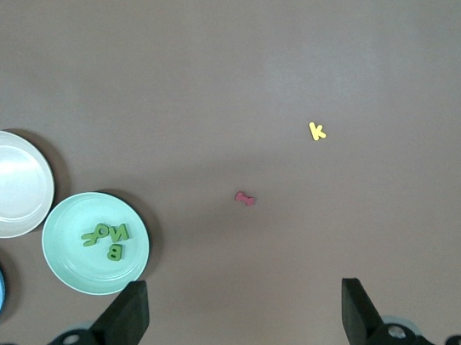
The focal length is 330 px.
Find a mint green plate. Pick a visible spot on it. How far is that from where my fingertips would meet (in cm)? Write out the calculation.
Where the fingertips would meet: pixel (245, 284), depth ~ 16.4 cm
Mint green plate: pixel (84, 268), depth ~ 62.8 cm
Ahead = object depth - fingertip depth = 62.8 - 16.4 = 46.4 cm
Right of the fingertips ~ -34.0 cm
Down from the fingertips ~ 14.1 cm
Straight-line distance = sqrt(ahead**2 + right**2 + down**2) = sqrt(46.4**2 + (-34.0)**2 + 14.1**2) = 59.2 cm
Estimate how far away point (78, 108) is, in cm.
59.3
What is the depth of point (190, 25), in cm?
57.1
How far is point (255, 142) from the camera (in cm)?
60.0
